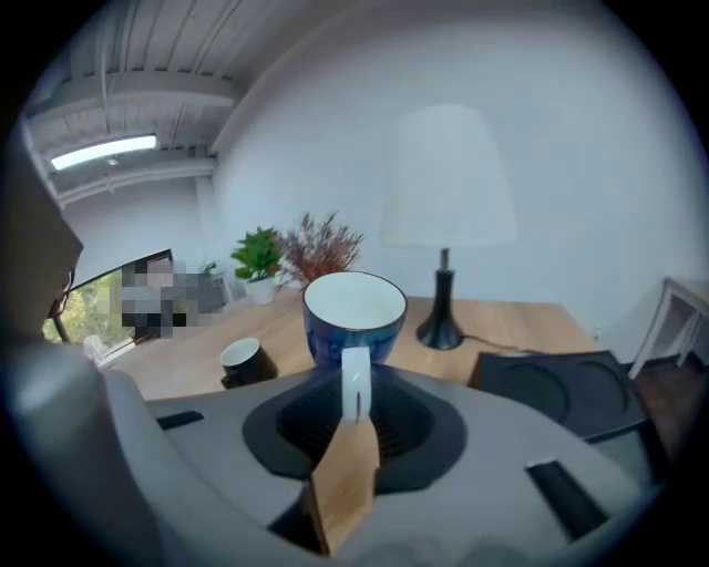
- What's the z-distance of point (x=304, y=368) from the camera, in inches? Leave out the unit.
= 11.1
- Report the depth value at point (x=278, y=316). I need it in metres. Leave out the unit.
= 0.502
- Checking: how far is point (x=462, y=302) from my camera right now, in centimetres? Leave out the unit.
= 40.9
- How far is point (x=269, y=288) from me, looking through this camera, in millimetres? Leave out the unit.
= 615
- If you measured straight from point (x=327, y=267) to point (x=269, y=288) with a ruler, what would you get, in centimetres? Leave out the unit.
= 36.9
